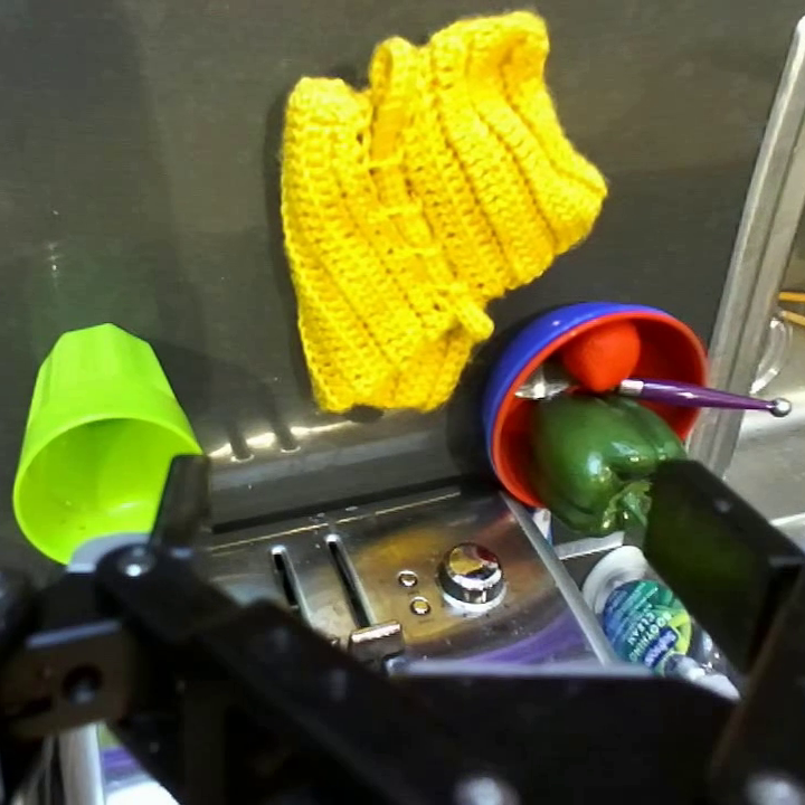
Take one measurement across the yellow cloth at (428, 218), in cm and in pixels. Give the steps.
Actual span: about 16.9 cm
Opposite edges: (288, 251), (602, 178)
Span in pixels = sqrt((602 - 288)^2 + (251 - 178)^2) = 322 px
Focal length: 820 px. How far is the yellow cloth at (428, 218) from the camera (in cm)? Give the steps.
Depth = focal length * actual span / span in pixels = 820 * 16.9 / 322 = 43.0 cm
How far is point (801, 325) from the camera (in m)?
0.764
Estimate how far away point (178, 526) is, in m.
0.130
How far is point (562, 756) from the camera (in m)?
0.084
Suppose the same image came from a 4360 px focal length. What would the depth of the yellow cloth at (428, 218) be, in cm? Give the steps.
Depth = focal length * actual span / span in pixels = 4360 * 16.9 / 322 = 228.8 cm
